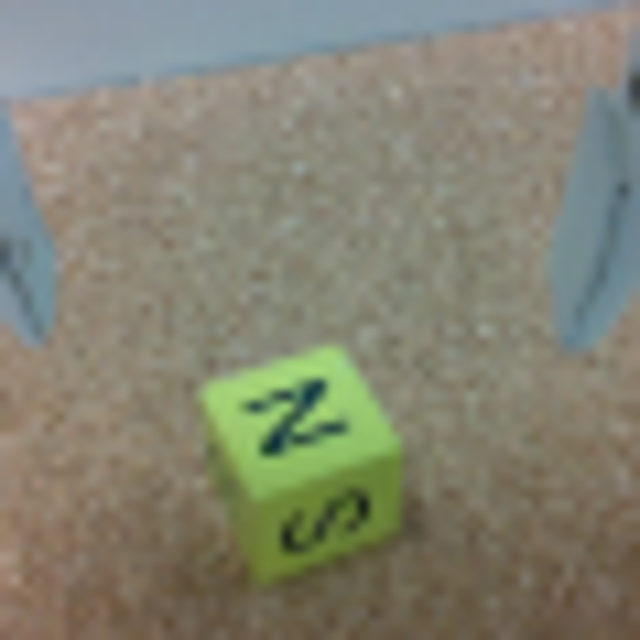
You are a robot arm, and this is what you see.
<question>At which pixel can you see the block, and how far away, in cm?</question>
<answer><298, 461>, 25 centimeters</answer>
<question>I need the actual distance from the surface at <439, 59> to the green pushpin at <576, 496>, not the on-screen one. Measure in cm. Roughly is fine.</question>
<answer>I can't find the green pushpin in this picture.</answer>
